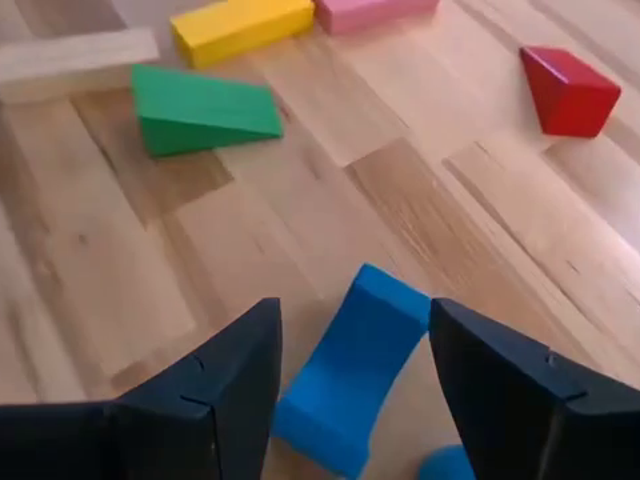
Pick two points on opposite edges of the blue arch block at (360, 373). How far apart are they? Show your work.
Physical size ≈ 2.8 cm
Endpoints: (315, 348), (388, 389)
Size in pixels = √((388 - 315)² + (389 - 348)²) = 84 px
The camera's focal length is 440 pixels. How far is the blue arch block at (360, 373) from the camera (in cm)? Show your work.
Distance = focal length × physical size / size in pixels = 440 × 2.8 / 84 = 14.7 cm
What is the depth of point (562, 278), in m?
0.19
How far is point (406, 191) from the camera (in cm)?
19.9
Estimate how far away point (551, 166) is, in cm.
21.4
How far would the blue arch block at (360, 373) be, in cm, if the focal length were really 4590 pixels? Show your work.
Distance = focal length × physical size / size in pixels = 4590 × 2.8 / 84 = 153.0 cm
